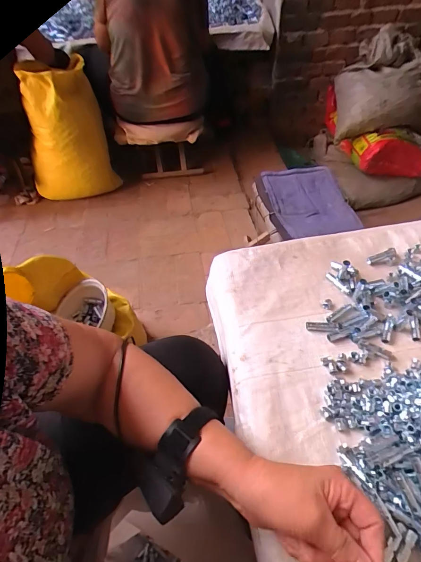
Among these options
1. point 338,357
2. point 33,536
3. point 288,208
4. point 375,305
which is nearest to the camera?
point 33,536

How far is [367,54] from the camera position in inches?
73.98

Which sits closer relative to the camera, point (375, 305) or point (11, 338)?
point (11, 338)

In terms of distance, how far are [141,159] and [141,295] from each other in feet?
2.219

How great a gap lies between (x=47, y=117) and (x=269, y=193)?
2.607ft

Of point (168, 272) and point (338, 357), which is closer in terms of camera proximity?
point (338, 357)

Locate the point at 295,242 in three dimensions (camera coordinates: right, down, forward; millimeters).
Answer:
(148, -68, 610)

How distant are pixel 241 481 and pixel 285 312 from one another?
0.842 ft

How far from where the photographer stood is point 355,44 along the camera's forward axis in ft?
6.256

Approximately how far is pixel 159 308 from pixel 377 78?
165.9cm

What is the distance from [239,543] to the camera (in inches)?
22.82

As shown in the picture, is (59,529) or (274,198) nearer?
(59,529)

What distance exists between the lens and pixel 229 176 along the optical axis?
1.615 metres

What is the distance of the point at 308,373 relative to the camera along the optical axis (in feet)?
1.511

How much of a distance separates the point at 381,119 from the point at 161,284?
1.483m

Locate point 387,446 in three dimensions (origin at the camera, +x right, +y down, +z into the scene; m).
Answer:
(0.197, 0.184, 0.389)

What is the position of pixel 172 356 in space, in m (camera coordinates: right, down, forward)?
(-0.059, 0.117, 0.538)

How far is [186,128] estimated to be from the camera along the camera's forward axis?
1.415m

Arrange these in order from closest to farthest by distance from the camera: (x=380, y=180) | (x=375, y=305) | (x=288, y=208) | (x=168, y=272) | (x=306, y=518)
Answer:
(x=306, y=518)
(x=375, y=305)
(x=288, y=208)
(x=168, y=272)
(x=380, y=180)

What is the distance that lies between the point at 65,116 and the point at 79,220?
1.435 ft

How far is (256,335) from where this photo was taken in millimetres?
493

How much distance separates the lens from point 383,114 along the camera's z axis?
1764 mm

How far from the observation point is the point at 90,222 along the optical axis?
1465 millimetres
